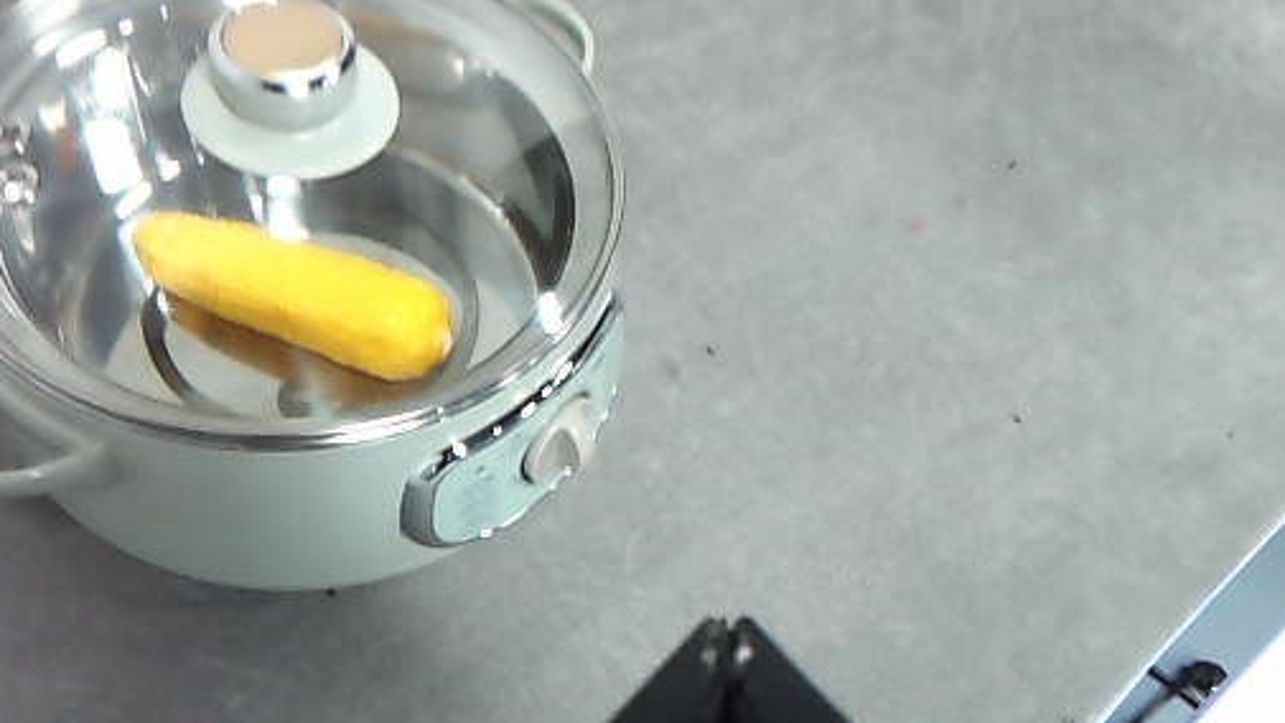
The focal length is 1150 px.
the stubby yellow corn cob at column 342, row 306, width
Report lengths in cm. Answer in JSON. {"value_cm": 4.0}
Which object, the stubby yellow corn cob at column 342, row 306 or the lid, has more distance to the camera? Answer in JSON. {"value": "stubby yellow corn cob"}
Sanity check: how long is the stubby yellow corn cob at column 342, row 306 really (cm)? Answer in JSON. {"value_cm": 13.4}
